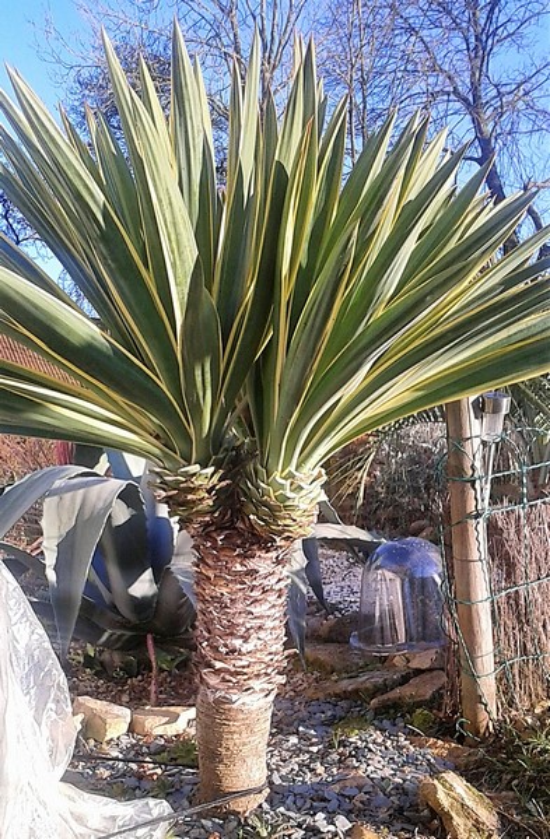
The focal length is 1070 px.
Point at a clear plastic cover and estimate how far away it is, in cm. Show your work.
Pixel: (400, 599)
Edges: (388, 653), (413, 539)
Size in pixels = sqrt((413 - 388)^2 + (653 - 539)^2) = 117 px
True size: about 36.8 cm
Depth = focal length * true size / size in pixels = 1070 * 36.8 / 117 = 336.5 cm
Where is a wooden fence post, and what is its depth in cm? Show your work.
Pixel: (470, 569)
Edges: (462, 399), (482, 734)
Size in pixels = sqrt((482 - 462)^2 + (734 - 399)^2) = 336 px
True size: about 82.6 cm
Depth = focal length * true size / size in pixels = 1070 * 82.6 / 336 = 263.0 cm
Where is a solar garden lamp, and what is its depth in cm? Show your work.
Pixel: (491, 429)
Edges: (484, 508), (496, 390)
Size in pixels = sqrt((496 - 484)^2 + (508 - 390)^2) = 119 px
True size: about 28.9 cm
Depth = focal length * true size / size in pixels = 1070 * 28.9 / 119 = 259.9 cm
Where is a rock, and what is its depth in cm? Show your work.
Pixel: (356, 685)
Edges: (305, 694), (405, 674)
Size in pixels = sqrt((405 - 305)^2 + (694 - 674)^2) = 102 px
True size: about 27.7 cm
Depth = focal length * true size / size in pixels = 1070 * 27.7 / 102 = 290.6 cm
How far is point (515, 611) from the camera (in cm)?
273.8
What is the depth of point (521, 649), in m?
2.732
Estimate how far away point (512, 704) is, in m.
2.692
